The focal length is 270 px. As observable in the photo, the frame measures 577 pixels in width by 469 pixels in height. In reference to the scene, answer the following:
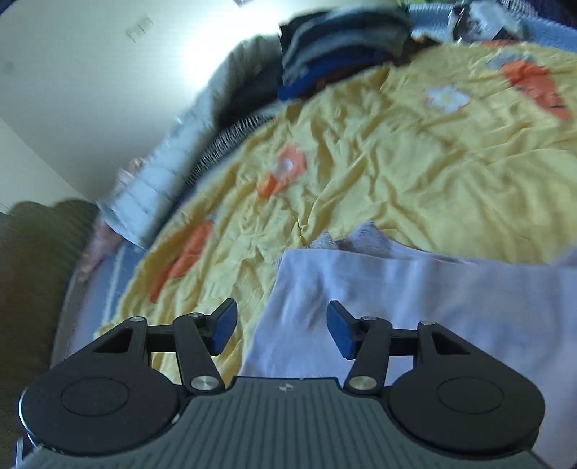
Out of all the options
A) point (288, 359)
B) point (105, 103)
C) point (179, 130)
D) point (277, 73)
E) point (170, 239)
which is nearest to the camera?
point (288, 359)

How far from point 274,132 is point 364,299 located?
1.370 ft

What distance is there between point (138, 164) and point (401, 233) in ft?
4.129

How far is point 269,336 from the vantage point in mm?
230

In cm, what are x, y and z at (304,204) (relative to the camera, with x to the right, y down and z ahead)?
(2.2, -4.2, 30.3)

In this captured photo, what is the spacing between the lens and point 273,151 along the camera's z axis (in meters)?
0.467

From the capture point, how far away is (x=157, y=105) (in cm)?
146.7

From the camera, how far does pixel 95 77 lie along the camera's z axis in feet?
3.850

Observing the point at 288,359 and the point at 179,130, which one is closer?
the point at 288,359

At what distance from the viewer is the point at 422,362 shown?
61 millimetres

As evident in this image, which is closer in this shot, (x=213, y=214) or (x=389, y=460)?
(x=389, y=460)

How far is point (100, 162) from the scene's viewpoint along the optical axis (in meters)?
1.539

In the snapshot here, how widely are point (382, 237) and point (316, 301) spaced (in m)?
0.079

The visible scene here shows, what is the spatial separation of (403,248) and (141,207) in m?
0.725

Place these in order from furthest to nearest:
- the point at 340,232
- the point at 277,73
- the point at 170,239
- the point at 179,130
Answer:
the point at 179,130 → the point at 277,73 → the point at 170,239 → the point at 340,232

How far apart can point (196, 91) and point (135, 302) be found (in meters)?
1.566

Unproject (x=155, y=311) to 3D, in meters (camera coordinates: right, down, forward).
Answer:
(-0.212, 0.113, 0.394)

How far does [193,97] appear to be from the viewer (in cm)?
152.1

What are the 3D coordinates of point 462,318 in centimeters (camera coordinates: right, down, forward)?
(11.8, 5.0, 14.5)

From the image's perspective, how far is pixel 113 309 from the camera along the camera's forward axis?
1.916 feet

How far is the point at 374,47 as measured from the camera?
0.346 m

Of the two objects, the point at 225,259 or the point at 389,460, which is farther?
the point at 225,259

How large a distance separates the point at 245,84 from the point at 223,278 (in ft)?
2.197
